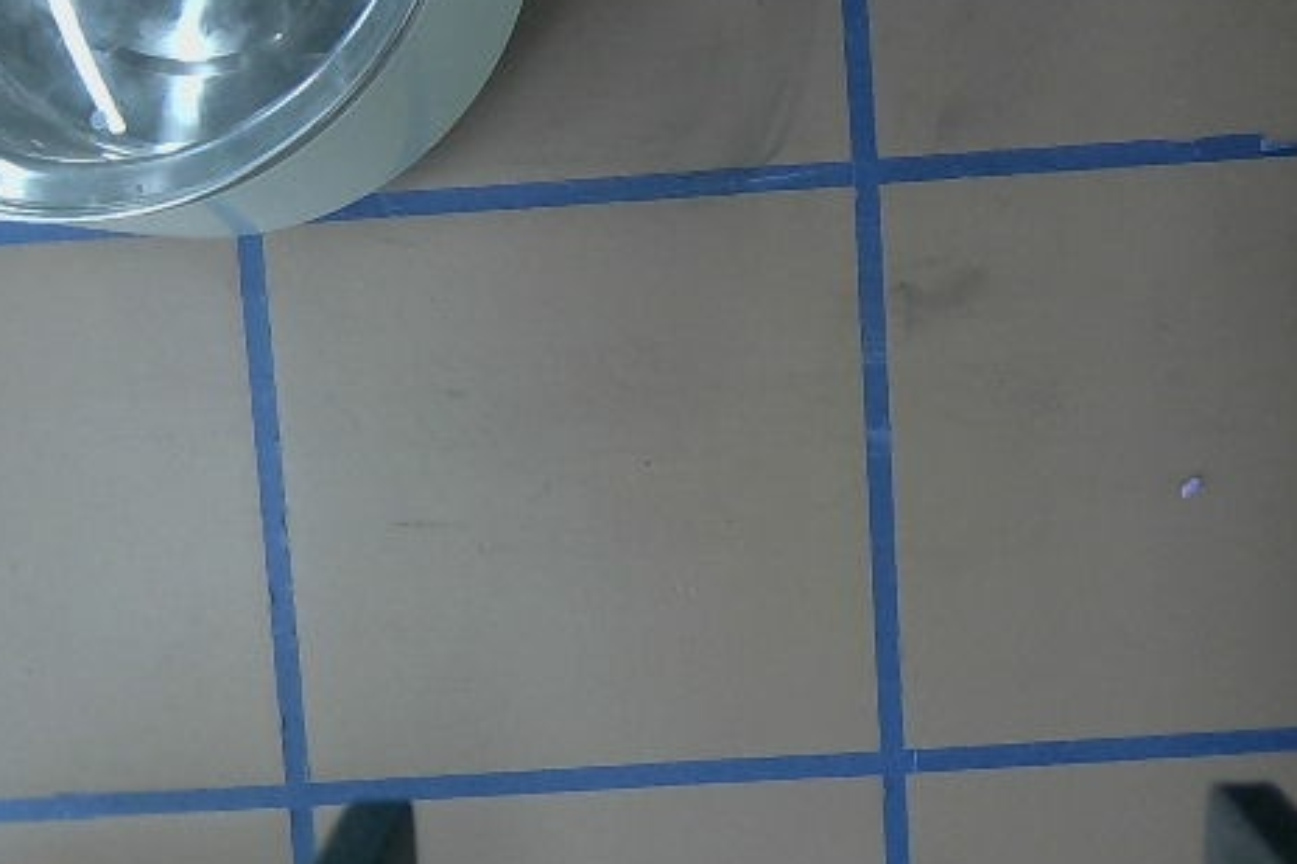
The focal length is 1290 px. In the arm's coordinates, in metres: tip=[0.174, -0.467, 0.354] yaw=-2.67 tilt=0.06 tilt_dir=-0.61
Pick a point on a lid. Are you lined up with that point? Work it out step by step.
Lid: at (48, 34)
Going straight down, the gripper lands at: (765, 452)
Gap right in the picture ≈ -0.238 m
Gap up in the picture ≈ 0.155 m
Picture right, in the arm's axes = (cos(yaw), sin(yaw)) = (cos(-2.67), sin(-2.67)) = (-0.891, -0.454)
Picture up, in the arm's axes = (-sin(yaw), cos(yaw)) = (0.454, -0.891)
Move = gap right × picture right + gap up × picture up = -0.238 × (-0.891, -0.454) + 0.155 × (0.454, -0.891) = (0.282, -0.030) m
New position = tip + move = (0.174, -0.467) + (0.282, -0.030) = (0.456, -0.497) m
Distance to move = √(0.282² + (-0.030)²) = 0.284 m
Lined up (within 0.02 m)? 0.284 ≥ 0.02, so no
